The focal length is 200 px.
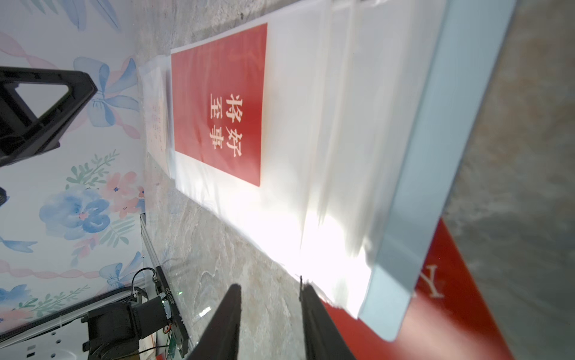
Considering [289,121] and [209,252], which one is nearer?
[289,121]

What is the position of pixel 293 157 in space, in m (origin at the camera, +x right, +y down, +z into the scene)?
(0.011, -0.013, 0.124)

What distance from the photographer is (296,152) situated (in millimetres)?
121

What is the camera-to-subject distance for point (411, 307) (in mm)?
94

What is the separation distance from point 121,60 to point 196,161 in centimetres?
46.8

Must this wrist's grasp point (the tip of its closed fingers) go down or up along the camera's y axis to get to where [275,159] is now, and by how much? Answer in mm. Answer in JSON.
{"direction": "up", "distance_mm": 63}

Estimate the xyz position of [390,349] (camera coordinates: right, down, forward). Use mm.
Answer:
(60, 82, 105)

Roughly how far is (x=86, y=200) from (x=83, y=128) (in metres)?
0.19

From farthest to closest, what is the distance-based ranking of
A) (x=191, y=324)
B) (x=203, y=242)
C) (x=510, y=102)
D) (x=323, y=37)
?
1. (x=191, y=324)
2. (x=203, y=242)
3. (x=323, y=37)
4. (x=510, y=102)

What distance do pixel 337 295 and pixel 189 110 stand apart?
197 mm

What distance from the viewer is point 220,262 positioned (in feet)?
0.81

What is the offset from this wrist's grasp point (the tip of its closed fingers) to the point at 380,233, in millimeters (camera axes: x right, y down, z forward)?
(52, -26, 4)

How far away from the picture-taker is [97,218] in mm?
581

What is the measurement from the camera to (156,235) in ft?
1.65

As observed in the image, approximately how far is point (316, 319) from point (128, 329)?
492 mm

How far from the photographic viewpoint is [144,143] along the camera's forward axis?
1.606ft

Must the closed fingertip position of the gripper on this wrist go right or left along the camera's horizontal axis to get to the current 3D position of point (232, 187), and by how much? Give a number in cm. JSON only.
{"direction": "left", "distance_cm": 3.6}

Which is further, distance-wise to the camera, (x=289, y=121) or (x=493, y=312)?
(x=289, y=121)

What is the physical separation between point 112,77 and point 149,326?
0.54 meters

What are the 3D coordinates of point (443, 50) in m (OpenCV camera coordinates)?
(0.063, -0.045, 0.075)

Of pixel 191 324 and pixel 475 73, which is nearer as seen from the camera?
pixel 475 73

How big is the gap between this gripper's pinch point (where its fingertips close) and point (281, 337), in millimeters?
108

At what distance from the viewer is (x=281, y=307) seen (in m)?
0.17

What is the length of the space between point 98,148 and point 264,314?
58.6 centimetres

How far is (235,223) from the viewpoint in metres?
0.17

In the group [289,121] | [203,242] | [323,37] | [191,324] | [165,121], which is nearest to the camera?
[323,37]

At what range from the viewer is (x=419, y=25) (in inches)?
3.06
